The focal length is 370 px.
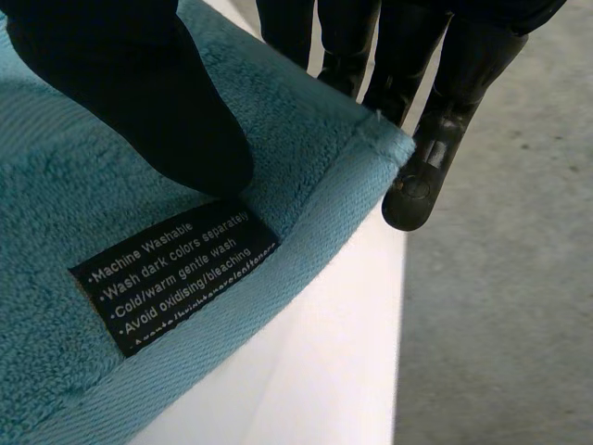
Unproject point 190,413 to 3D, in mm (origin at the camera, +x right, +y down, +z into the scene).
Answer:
(-51, 96, 180)

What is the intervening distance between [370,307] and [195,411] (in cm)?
22.9

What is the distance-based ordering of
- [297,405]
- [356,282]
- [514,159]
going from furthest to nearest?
1. [514,159]
2. [356,282]
3. [297,405]

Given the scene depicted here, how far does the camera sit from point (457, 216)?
1.958 feet

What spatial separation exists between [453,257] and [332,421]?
0.465 metres

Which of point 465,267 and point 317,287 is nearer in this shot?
point 317,287

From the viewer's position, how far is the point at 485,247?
604 mm

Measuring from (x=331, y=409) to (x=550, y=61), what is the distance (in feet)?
1.631

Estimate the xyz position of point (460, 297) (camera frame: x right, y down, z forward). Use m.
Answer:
(0.306, 0.142, 0.663)

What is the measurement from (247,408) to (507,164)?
0.507 metres

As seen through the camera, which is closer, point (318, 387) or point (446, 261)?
point (318, 387)

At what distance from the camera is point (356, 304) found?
35.3cm

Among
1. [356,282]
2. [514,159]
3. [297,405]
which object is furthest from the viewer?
[514,159]

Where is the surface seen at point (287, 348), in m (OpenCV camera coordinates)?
(-0.004, 0.088, 0.250)

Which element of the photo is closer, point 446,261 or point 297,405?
point 297,405

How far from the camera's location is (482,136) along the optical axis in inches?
20.65

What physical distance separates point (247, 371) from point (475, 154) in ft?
1.568

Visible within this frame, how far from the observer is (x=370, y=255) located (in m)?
0.438

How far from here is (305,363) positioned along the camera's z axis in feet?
0.842

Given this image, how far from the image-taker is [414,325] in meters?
0.727

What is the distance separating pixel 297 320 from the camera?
0.273 meters

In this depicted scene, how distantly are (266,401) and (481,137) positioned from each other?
480mm

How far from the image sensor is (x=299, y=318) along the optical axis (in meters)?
0.275
